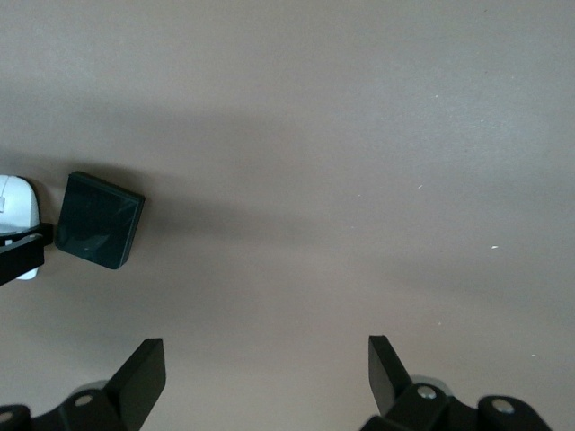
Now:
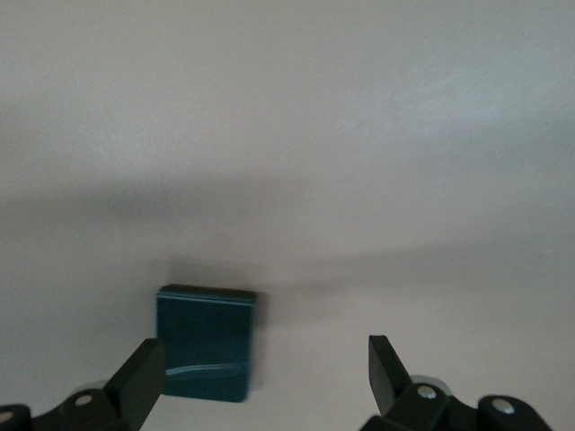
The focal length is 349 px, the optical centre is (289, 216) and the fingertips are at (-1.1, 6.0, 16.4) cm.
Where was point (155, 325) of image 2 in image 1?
[62, 196]
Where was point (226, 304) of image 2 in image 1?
[120, 197]
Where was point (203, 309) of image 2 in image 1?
[100, 195]
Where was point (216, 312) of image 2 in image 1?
[110, 200]
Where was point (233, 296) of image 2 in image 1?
[126, 193]
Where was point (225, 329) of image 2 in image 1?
[114, 214]
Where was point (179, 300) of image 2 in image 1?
[84, 183]
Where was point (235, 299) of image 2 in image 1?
[127, 195]
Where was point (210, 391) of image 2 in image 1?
[89, 254]
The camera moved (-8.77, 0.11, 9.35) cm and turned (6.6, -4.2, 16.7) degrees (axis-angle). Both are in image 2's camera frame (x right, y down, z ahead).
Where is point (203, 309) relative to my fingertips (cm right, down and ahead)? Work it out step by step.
Same point in image 1: (100, 195)
Lens distortion: small
Without the rotation = (100, 195) rotated by (-6.6, 4.2, -16.7) degrees = (138, 285)
Parallax in x = 138 - 203 = -65 px
Pixels from centre = 138 - 289 = -151 px
Depth = (focal length * move right - pixels from centre * move ahead) / parallax = (349 * (-8.77) - (-151) * 9.35) / (-65) = (-3060.73 - (-1411.85)) / (-65) = -1648.88 / (-65) = 25.4 cm
Right of the camera = (x - centre x) * depth / focal length = (203 - 289) * 25.4 / 349 = -6.3 cm
Down from the camera = (y - centre y) * depth / focal length = (309 - 216) * 25.4 / 349 = 6.8 cm
From the fingertips = (right, down, depth) - fingertips = (-6.3, 6.8, 25.4) - (-1.1, 6.0, 16.4) = (-5.2, 0.8, 9.0) cm
Would closing now pinch that exact spot? no
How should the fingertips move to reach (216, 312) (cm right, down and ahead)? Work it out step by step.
Same point in image 1: (110, 200)
Lens distortion: small
Without the rotation = (110, 200) rotated by (-6.6, 4.2, -16.7) degrees = (148, 287)
Parallax in x = 148 - 216 = -68 px
Pixels from centre = 148 - 289 = -141 px
Depth = (focal length * move right - pixels from centre * move ahead) / parallax = (349 * (-8.77) - (-141) * 9.35) / (-68) = (-3060.73 - (-1318.35)) / (-68) = -1742.38 / (-68) = 25.6 cm
Right of the camera = (x - centre x) * depth / focal length = (216 - 289) * 25.6 / 349 = -5.4 cm
Down from the camera = (y - centre y) * depth / focal length = (312 - 216) * 25.6 / 349 = 7.0 cm
From the fingertips = (right, down, depth) - fingertips = (-5.4, 7.0, 25.6) - (-1.1, 6.0, 16.4) = (-4.3, 1.0, 9.2) cm
Would closing now pinch that exact spot? no
